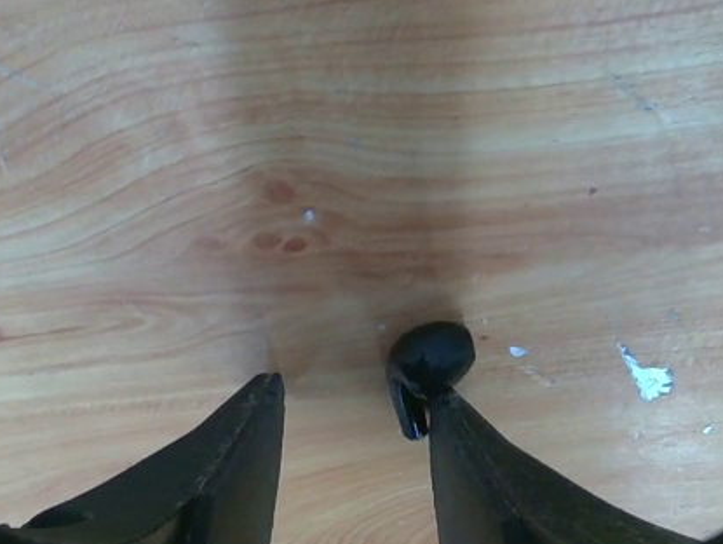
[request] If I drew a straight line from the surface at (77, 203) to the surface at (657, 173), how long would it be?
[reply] 10.6 centimeters
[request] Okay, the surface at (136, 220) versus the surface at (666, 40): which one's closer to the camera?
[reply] the surface at (666, 40)
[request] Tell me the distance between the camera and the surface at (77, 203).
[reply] 13.1 centimeters
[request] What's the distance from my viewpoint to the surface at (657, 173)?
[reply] 11.6 centimeters
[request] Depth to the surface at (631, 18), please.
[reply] 10.3 centimeters
